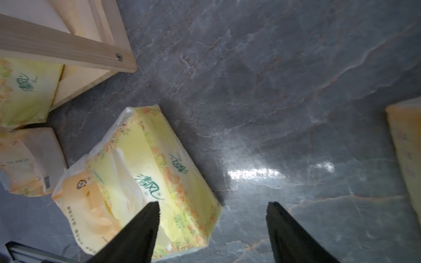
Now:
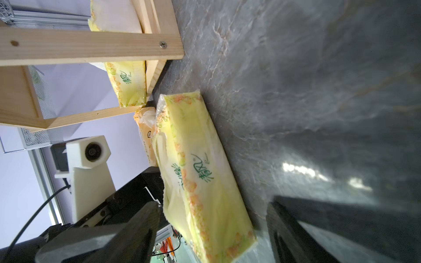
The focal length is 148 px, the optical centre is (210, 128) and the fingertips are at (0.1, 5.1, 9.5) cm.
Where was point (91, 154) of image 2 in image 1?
out of view
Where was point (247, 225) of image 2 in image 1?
[215, 199]
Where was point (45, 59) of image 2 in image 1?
out of view
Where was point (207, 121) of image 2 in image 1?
[170, 129]
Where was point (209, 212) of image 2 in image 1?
[193, 196]
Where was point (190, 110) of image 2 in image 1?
[157, 120]
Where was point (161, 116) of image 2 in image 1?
[120, 129]
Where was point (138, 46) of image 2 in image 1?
[94, 53]
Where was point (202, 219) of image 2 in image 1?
[190, 202]
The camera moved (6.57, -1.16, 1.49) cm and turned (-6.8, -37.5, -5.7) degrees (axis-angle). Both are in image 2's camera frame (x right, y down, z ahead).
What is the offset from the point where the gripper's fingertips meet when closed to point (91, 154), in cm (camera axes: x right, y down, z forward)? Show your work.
Same point in image 1: out of view, so can't triangulate
Depth ≈ 16.6 cm
Right of the camera ≈ -13.4 cm
Down from the camera ≈ 2.7 cm
Offset = (right, down, depth) - fingertips = (-13.4, 2.7, 16.6) - (0.1, 5.1, 9.5) = (-13.5, -2.4, 7.1) cm
Between the fingers? no
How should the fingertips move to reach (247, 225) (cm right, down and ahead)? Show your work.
Same point in image 1: (215, 199)
Lens distortion: small
Without the rotation = (215, 199) rotated by (6.8, 37.5, 5.7) degrees = (319, 199)
Disparity in x = 319 - 247 = 72 px
Pixels from centre = 319 - 210 = 109 px
Depth = (focal length * move right - pixels from centre * move ahead) / disparity = (148 * 6.57 - 109 * 1.49) / 72 = (972.36 - 162.41) / 72 = 809.95 / 72 = 11.2 cm
Right of the camera ≈ 2.8 cm
Down from the camera ≈ 6.9 cm
Offset = (right, down, depth) - fingertips = (2.8, 6.9, 11.2) - (0.1, 5.1, 9.5) = (2.7, 1.8, 1.7) cm
Between the fingers? no
